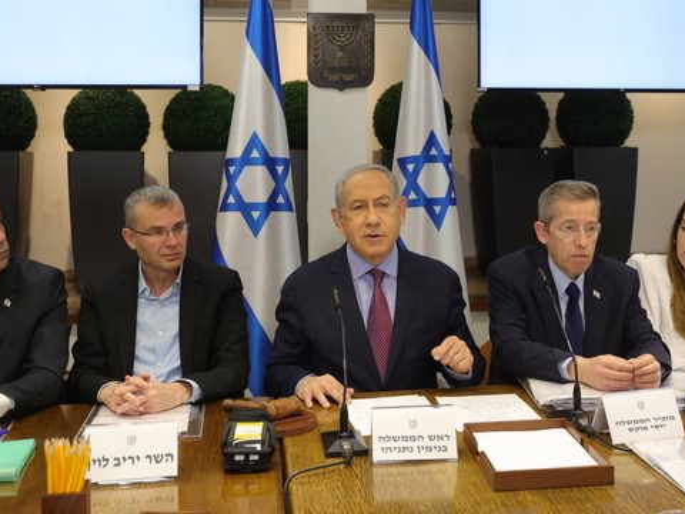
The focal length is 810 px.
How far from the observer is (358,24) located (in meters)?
3.37

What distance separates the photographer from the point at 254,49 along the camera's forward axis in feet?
11.9

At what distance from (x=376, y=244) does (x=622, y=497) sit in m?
1.25

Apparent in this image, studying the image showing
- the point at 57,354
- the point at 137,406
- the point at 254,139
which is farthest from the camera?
the point at 254,139

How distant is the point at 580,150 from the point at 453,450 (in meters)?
2.72

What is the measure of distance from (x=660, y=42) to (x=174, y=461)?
343 cm

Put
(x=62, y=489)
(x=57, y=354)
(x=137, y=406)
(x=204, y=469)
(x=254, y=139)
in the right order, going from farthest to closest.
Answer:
(x=254, y=139) → (x=57, y=354) → (x=137, y=406) → (x=204, y=469) → (x=62, y=489)

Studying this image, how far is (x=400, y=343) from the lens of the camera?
98.1 inches

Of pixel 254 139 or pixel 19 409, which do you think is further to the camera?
pixel 254 139

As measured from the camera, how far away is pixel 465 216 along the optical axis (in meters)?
4.60

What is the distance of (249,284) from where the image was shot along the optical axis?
3535mm

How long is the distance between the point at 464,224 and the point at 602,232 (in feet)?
2.62

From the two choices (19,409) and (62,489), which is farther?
(19,409)

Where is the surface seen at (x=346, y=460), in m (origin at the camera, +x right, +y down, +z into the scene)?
(0.01, 0.42, 1.67)

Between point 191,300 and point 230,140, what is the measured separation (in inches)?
43.6

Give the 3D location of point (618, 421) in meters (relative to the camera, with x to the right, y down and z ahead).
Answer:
(0.61, 0.36, 1.78)

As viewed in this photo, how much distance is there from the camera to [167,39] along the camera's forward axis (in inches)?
147

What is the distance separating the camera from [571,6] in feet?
13.0

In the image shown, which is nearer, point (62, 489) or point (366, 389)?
point (62, 489)

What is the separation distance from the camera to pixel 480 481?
61.9 inches

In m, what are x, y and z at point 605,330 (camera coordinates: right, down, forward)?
(0.83, 0.23, 2.57)

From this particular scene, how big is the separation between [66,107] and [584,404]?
9.74ft

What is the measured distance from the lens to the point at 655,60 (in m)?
4.04
